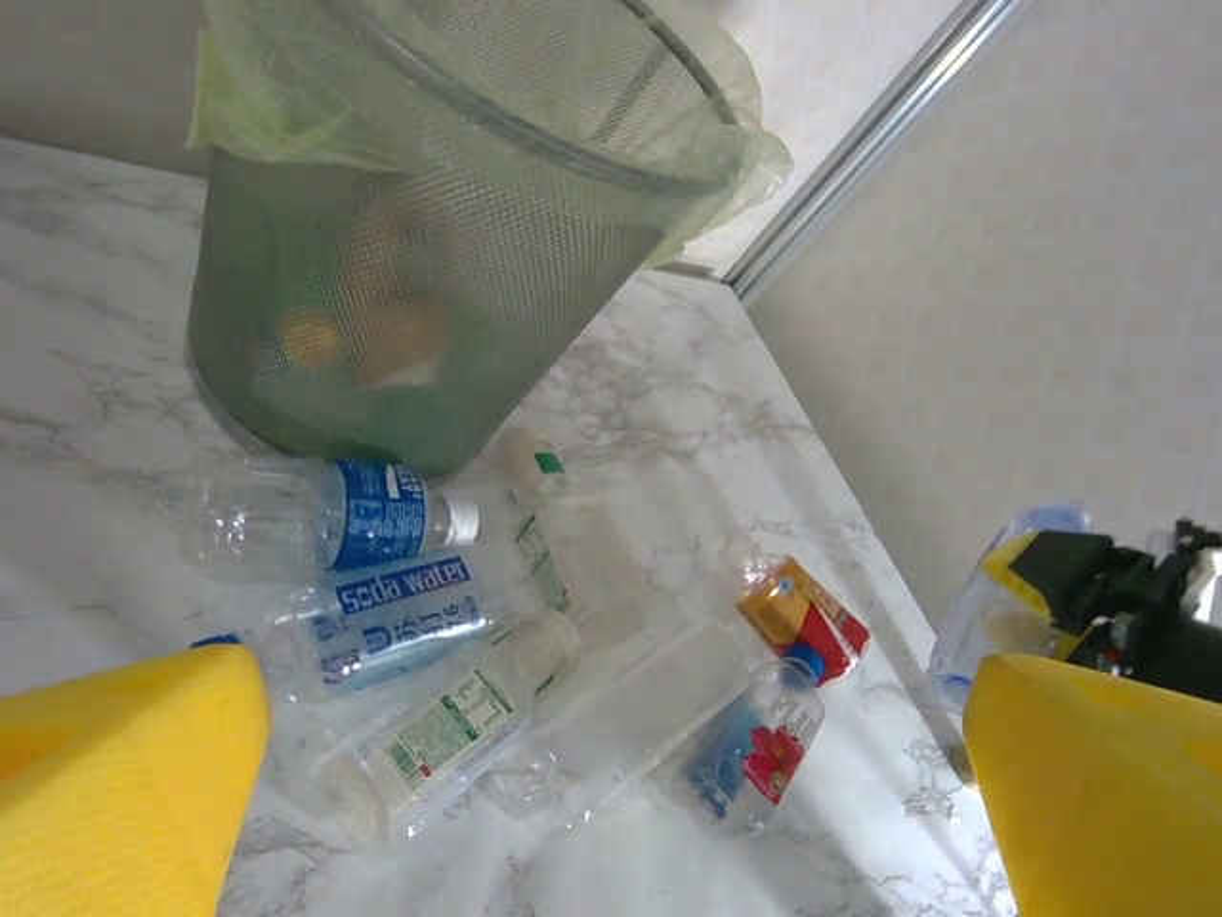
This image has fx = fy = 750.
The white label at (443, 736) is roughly 0.031m across.
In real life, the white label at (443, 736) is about 0.067m long.
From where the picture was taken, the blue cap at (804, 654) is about 0.570m away.
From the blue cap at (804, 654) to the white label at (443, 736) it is 0.312m.
